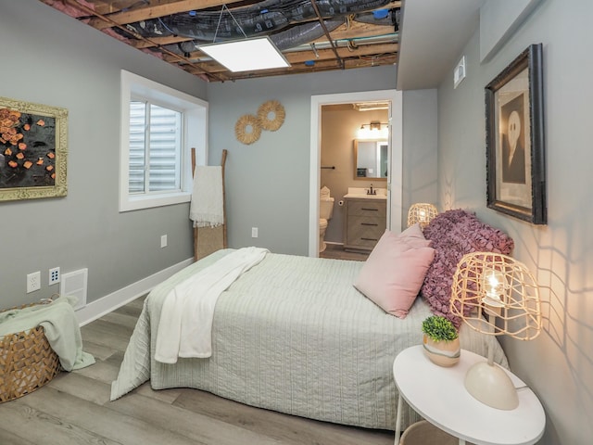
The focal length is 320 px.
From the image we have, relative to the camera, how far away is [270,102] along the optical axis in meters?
3.89

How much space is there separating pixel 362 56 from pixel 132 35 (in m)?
2.22

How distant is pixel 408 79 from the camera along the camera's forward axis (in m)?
3.03

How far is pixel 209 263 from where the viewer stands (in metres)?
2.40

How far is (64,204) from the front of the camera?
2496mm

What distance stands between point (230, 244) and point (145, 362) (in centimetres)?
237

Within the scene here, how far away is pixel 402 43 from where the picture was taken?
2.23m

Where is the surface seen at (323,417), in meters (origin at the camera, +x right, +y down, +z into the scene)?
(0.14, 0.98, 1.62)

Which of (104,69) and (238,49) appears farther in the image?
(104,69)

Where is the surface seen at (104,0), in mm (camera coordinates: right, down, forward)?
(-1441, -1663, 2416)

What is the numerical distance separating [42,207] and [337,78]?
3073 mm

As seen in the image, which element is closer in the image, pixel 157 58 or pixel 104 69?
pixel 104 69

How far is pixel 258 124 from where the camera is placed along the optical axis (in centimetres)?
396

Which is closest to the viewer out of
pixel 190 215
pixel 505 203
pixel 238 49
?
pixel 505 203

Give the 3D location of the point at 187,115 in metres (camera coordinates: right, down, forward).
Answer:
(-1.42, -1.39, 4.19)

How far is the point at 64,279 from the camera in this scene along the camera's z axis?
2.52m

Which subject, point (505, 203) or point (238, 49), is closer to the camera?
point (505, 203)

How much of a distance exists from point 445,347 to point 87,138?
9.62 ft

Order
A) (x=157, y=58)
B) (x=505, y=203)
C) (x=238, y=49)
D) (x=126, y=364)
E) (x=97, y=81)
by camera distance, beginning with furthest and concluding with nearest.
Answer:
(x=157, y=58) > (x=97, y=81) > (x=238, y=49) > (x=126, y=364) > (x=505, y=203)

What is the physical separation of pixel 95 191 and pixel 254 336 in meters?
2.03

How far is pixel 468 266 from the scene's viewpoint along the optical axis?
1.18 meters

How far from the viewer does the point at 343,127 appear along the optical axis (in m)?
5.52

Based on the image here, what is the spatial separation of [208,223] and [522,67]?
339 cm
